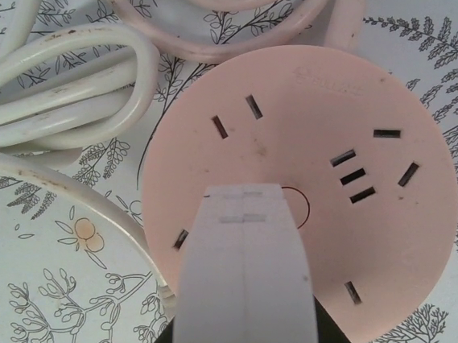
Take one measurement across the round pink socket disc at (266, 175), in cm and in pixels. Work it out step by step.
True size ≈ 9.7 cm
Edge pixels: (150, 143), (455, 227)
Size in pixels = √((455 - 150)² + (227 - 143)²) = 316 px
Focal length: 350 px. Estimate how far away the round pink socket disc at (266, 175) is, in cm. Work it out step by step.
Distance = focal length · true size / size in pixels = 350 · 9.7 / 316 = 10.7 cm
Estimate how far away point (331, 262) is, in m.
0.108
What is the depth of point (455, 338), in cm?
13.3
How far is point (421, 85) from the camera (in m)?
0.123
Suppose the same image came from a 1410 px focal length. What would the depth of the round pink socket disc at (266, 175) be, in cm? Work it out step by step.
Distance = focal length · true size / size in pixels = 1410 · 9.7 / 316 = 43.3 cm
